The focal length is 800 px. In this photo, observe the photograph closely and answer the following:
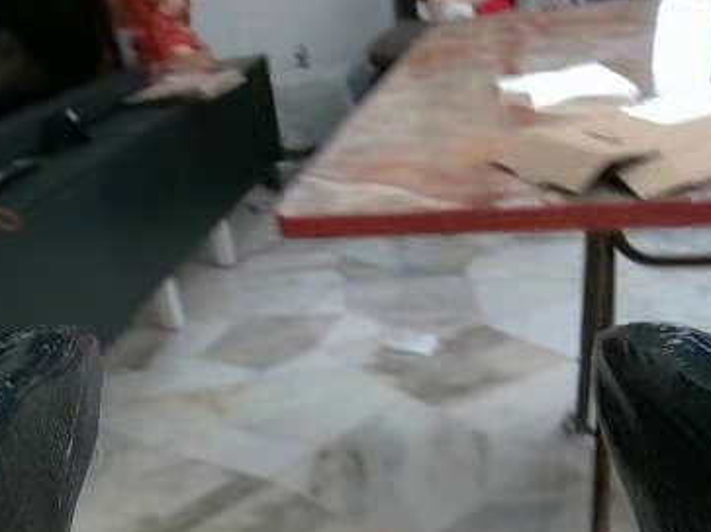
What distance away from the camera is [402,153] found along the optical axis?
638 millimetres

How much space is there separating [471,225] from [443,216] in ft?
0.06

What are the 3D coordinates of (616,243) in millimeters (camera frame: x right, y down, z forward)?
(264, -24, 841)

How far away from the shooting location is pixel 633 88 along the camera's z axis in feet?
2.36

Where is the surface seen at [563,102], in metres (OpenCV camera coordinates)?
(0.179, -0.143, 0.716)

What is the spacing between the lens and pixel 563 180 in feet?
1.69

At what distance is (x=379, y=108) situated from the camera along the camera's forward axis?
2.635 feet

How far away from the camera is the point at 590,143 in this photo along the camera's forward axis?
546 mm

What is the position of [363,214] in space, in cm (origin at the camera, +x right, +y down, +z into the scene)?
(0.4, -3.5, 52.9)

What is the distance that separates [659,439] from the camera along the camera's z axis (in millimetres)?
86

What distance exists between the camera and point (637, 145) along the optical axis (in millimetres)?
541

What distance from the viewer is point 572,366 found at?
1.63 m

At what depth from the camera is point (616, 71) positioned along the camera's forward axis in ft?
2.65
